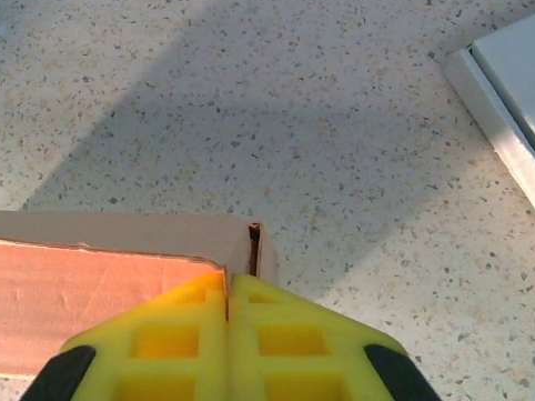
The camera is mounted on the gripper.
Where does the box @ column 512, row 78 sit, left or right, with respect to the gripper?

right

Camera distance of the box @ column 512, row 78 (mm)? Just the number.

181

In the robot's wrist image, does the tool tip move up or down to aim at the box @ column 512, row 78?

up

